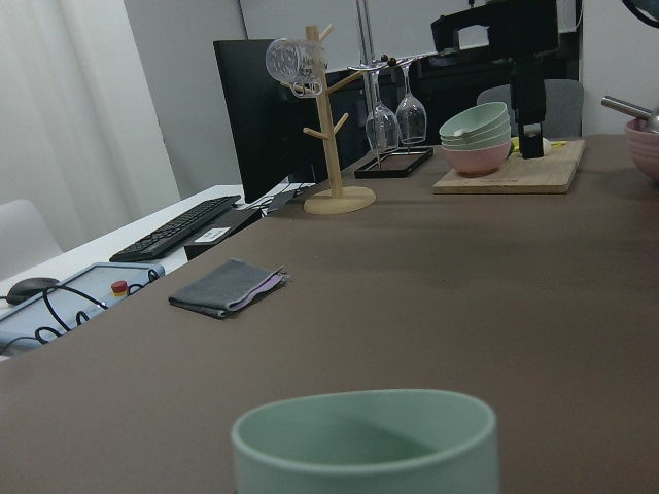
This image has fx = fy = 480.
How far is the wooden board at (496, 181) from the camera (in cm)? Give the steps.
Physical span ≈ 25.4 cm
Opposite edges: (442, 193), (576, 165)
Span in the image = sqrt((576 - 442)^2 + (193 - 165)^2) = 137 px
Depth = focal length * physical span / span in the image = 480 * 25.4 / 137 = 89.0 cm
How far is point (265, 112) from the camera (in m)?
1.050
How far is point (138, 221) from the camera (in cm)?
147.5
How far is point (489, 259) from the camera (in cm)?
63.2
